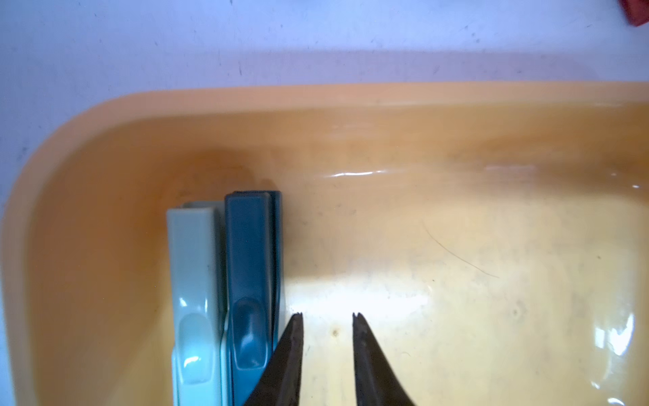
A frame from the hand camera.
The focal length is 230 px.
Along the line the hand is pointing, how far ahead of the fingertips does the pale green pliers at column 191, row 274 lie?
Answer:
16 millimeters
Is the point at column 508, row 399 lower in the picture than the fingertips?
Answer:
yes
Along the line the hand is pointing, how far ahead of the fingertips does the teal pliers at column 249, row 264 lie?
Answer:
22 millimeters
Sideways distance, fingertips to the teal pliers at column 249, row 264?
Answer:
left 36 millimeters
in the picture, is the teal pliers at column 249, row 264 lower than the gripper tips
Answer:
no
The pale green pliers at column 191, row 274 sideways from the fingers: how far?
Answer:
left 61 millimeters
